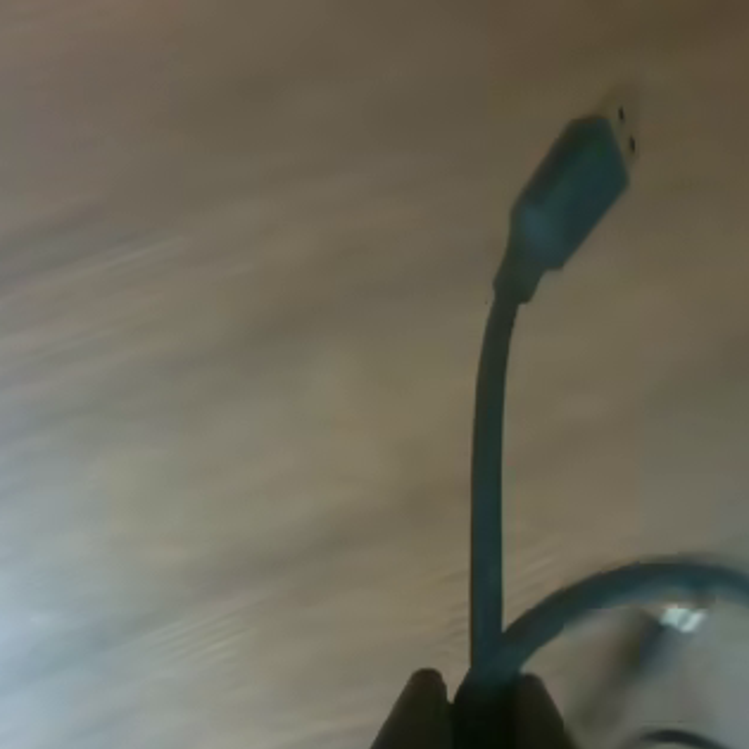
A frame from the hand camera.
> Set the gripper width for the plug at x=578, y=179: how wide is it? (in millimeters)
23 millimeters
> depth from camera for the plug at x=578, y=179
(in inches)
8.8 inches
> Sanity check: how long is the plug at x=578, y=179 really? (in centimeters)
7.1 centimeters
